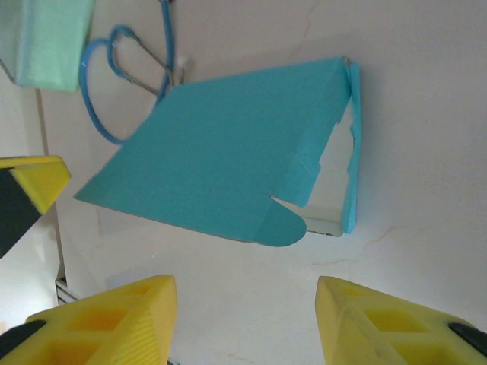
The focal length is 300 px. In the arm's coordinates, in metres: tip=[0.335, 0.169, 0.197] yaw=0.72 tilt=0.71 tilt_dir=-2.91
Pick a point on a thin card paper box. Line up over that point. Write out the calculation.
Thin card paper box: pixel (230, 147)
Spot straight below the gripper: (385, 197)
Offset right in the image ~ -0.076 m
Offset up in the image ~ 0.040 m
Image right, in the arm's axes = (cos(yaw), sin(yaw)) = (cos(0.72), sin(0.72)) = (0.752, 0.659)
Image up, in the arm's axes = (-sin(yaw), cos(yaw)) = (-0.659, 0.752)
Move = offset right * image right + offset up * image up = -0.076 * (0.752, 0.659) + 0.040 * (-0.659, 0.752) = (-0.084, -0.020) m
New position = tip + move = (0.335, 0.169) + (-0.084, -0.020) = (0.251, 0.149) m
Length of the move = sqrt((-0.084)**2 + (-0.020)**2) = 0.086 m
Lined up before the move (within 0.02 m)? 0.086 >= 0.02, so no
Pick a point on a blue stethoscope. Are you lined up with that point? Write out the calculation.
Blue stethoscope: pixel (119, 30)
Spot straight below the gripper: (385, 197)
Offset right in the image ~ -0.359 m
Offset up in the image ~ 0.195 m
Image right, in the arm's axes = (cos(yaw), sin(yaw)) = (cos(0.72), sin(0.72)) = (0.752, 0.659)
Image up, in the arm's axes = (-sin(yaw), cos(yaw)) = (-0.659, 0.752)
Move = offset right * image right + offset up * image up = -0.359 * (0.752, 0.659) + 0.195 * (-0.659, 0.752) = (-0.398, -0.090) m
New position = tip + move = (0.335, 0.169) + (-0.398, -0.090) = (-0.063, 0.079) m
Length of the move = sqrt((-0.398)**2 + (-0.090)**2) = 0.408 m
Lined up (within 0.02 m)? 0.408 >= 0.02, so no
